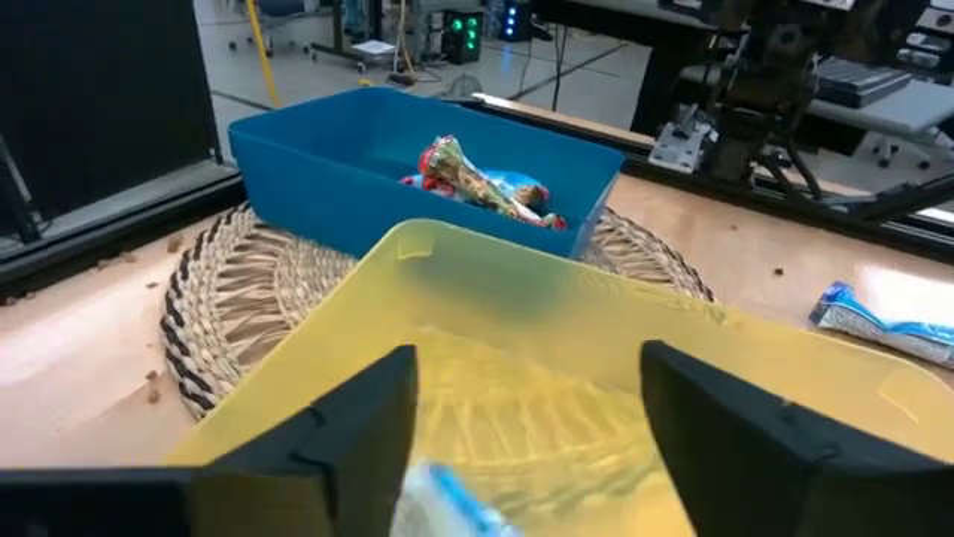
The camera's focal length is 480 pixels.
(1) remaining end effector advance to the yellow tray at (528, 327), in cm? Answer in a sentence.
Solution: Along where the gripper points, the separation between its tips and the yellow tray at (528, 327) is 14.9 centimeters.
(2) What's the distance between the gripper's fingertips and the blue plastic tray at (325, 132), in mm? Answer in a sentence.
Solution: The gap from the gripper tips to the blue plastic tray at (325, 132) is around 374 millimeters.
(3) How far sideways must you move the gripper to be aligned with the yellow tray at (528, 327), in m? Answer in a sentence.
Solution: To line the gripper up with the yellow tray at (528, 327), it needs to move 0.016 meters right.
